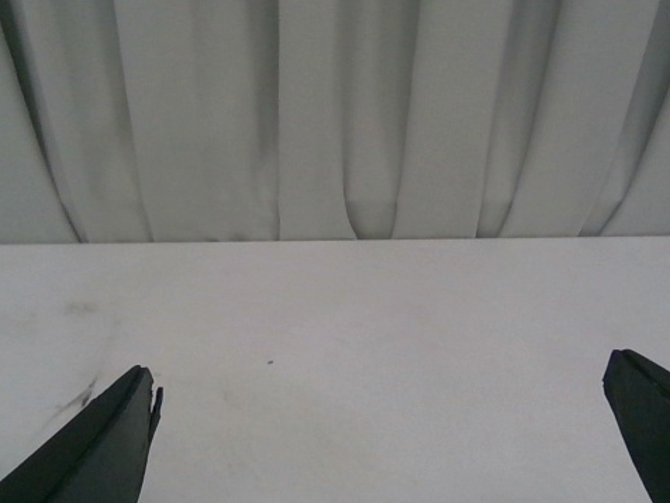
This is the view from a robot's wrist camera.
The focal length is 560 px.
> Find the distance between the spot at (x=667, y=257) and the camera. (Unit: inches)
About 25.3 inches
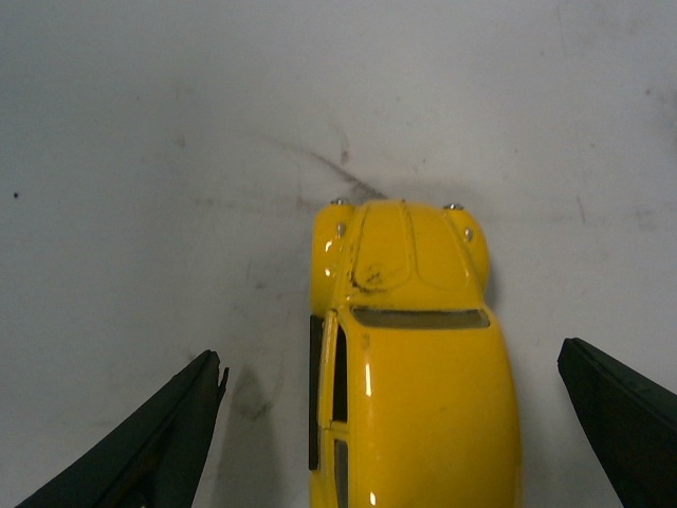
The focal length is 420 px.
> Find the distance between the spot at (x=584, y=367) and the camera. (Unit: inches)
About 3.5 inches
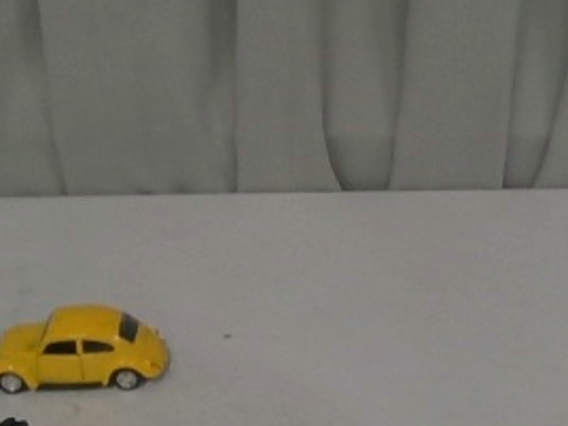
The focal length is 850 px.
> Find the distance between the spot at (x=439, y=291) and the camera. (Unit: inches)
About 23.8 inches
